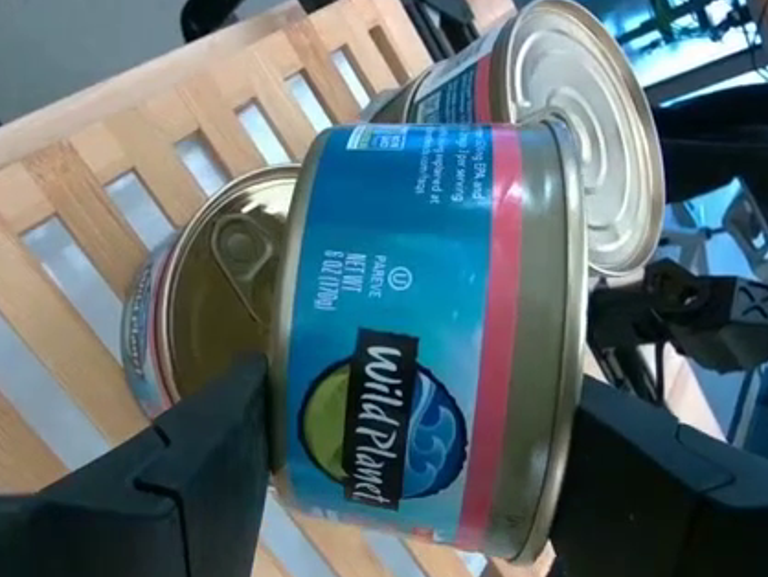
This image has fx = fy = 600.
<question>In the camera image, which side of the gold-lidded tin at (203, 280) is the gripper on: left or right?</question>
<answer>right</answer>
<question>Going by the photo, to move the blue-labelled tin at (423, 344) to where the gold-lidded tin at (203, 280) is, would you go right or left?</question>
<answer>left</answer>
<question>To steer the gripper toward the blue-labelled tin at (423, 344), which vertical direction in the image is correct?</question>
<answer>up</answer>
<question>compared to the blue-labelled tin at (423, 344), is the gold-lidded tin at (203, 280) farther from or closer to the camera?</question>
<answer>farther</answer>
